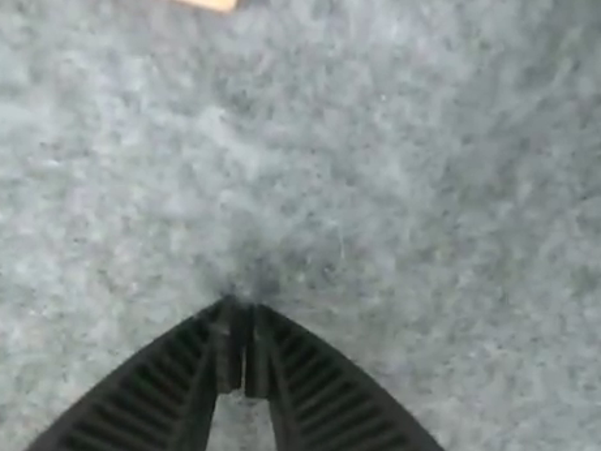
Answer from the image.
<question>What is the depth value of point x=28, y=343? A rough figure will do. Reply in plain English.</question>
<answer>About 5 in.</answer>
<question>Depth estimate for point x=43, y=119, please. A rough figure will do. Reply in plain English.</question>
<answer>Maybe 4 in.</answer>
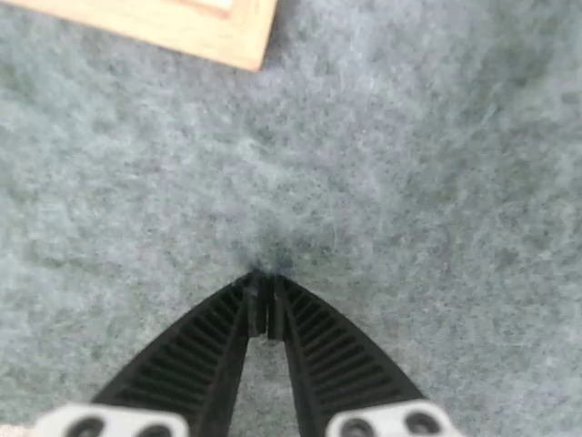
<question>What is the depth value of point x=21, y=366? A rough figure will do. Reply in plain English.</question>
<answer>About 5 in.</answer>
<question>Depth estimate for point x=371, y=186, please. A rough figure will do. Reply in plain English.</question>
<answer>Maybe 4 in.</answer>
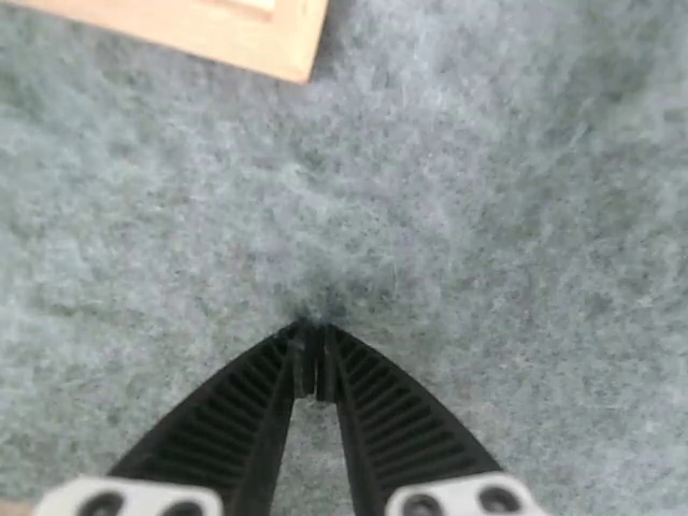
<question>What is the depth value of point x=474, y=341? A rough figure will do. Reply in plain English.</question>
<answer>About 5 in.</answer>
<question>Depth estimate for point x=82, y=234, please. A rough figure will do. Reply in plain English.</question>
<answer>Maybe 4 in.</answer>
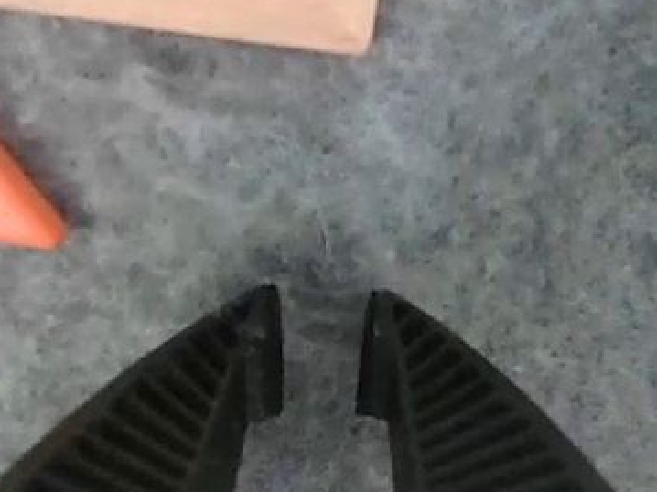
<question>What is the depth value of point x=542, y=291? A rough figure will do. Reply in plain English.</question>
<answer>About 5 in.</answer>
<question>Depth estimate for point x=344, y=476, please. A rough figure will do. Reply in plain English.</question>
<answer>Maybe 5 in.</answer>
